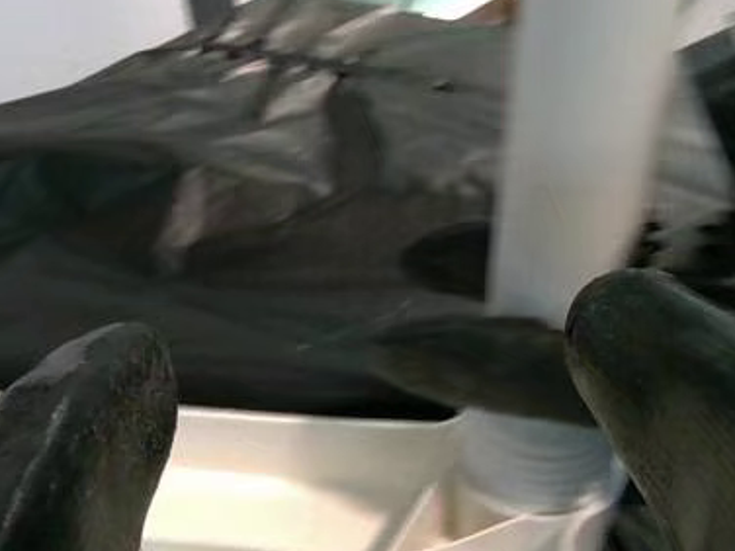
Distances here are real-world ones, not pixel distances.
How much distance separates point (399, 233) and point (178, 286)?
0.097 m

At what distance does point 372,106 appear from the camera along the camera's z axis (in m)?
0.448

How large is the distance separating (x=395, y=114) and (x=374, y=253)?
130 millimetres

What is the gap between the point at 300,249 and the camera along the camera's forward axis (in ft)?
1.116

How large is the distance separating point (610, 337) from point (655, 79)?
104 millimetres

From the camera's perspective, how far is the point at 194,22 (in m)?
0.689

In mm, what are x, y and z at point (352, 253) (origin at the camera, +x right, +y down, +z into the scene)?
(-7, -9, 335)

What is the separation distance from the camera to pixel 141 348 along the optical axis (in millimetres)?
91

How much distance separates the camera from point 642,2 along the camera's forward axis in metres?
0.168

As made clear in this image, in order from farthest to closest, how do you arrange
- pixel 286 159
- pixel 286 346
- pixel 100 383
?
pixel 286 159 → pixel 286 346 → pixel 100 383

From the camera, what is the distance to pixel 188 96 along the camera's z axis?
47.3cm

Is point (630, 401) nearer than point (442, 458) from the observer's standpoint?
Yes

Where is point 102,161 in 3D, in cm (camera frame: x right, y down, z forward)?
(-13.3, -5.7, 38.5)

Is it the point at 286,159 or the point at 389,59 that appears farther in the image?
the point at 389,59

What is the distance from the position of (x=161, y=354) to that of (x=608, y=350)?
0.054 m

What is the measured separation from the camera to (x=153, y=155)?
39.5 centimetres

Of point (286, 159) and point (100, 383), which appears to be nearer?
point (100, 383)

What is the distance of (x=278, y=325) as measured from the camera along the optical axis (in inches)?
11.81

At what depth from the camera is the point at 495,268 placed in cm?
22.5

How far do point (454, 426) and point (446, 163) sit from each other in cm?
19.1

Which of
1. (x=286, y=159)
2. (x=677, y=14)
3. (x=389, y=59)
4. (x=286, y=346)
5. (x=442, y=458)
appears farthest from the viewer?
(x=389, y=59)

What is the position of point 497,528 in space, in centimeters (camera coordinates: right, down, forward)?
(3.2, 6.4, 20.3)

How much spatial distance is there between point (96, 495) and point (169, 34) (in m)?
0.657
